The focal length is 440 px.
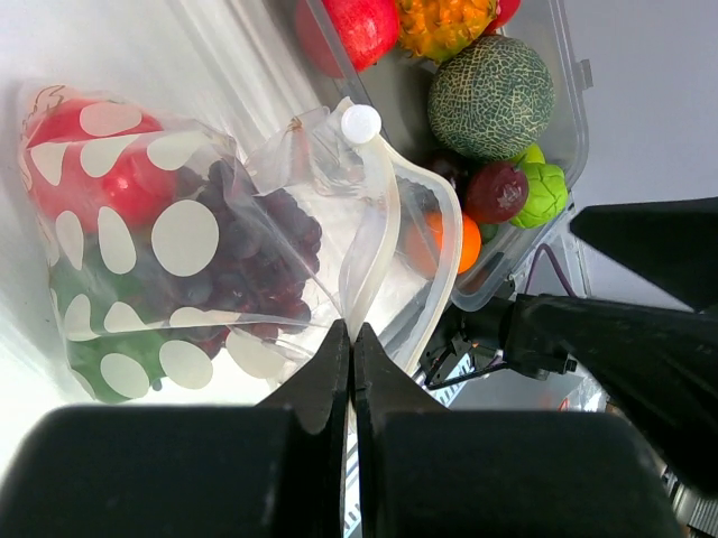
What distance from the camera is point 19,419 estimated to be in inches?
11.07

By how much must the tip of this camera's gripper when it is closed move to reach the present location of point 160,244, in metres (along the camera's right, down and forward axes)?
(-0.095, -0.033, 0.062)

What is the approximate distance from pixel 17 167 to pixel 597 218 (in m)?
0.321

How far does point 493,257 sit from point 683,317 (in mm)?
361

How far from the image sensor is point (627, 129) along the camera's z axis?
59.8cm

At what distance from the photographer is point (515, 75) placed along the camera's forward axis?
1.252 ft

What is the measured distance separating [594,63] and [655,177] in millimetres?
184

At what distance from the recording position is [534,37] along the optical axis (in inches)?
19.21

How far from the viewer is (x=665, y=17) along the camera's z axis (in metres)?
0.495

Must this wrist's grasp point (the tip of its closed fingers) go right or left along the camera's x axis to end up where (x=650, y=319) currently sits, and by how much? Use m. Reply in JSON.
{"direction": "right", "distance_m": 0.089}

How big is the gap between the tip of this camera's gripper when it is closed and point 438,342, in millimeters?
399

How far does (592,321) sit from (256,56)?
1.061 ft

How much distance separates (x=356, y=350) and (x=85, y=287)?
0.625 ft

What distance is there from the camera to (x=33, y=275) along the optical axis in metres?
0.275

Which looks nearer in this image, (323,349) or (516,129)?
(323,349)

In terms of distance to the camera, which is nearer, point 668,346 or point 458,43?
point 668,346

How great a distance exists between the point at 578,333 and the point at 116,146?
223 millimetres

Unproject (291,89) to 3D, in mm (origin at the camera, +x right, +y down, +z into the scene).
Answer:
(-59, -157, 372)

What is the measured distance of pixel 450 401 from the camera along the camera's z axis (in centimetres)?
58.3

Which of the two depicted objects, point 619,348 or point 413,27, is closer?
point 619,348

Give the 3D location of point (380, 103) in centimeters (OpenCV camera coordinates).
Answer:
(2.0, -16.9, 43.4)

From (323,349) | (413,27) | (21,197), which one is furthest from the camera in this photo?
(413,27)

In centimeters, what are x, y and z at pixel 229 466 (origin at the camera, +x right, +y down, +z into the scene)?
(-0.9, 1.4, 3.1)

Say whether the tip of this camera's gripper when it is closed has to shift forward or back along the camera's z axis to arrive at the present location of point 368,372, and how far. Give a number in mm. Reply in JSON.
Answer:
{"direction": "back", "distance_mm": 54}

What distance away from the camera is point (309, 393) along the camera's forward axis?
0.084 metres

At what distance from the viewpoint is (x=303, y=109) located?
38.1 cm

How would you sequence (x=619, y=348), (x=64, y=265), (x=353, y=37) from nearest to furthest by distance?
(x=619, y=348) < (x=64, y=265) < (x=353, y=37)
